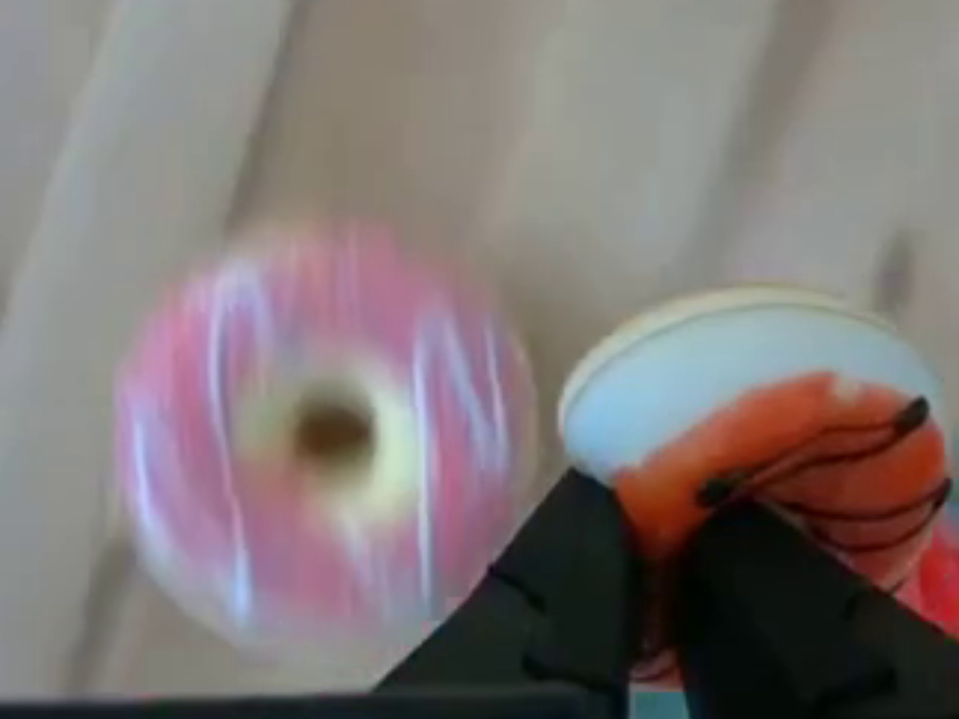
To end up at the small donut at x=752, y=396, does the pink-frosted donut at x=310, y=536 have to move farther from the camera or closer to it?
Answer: closer
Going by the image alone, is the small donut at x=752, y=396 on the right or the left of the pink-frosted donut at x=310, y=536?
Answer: right
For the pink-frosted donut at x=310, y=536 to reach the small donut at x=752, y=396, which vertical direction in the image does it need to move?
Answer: up
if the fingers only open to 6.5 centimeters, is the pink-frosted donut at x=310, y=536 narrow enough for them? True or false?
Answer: false
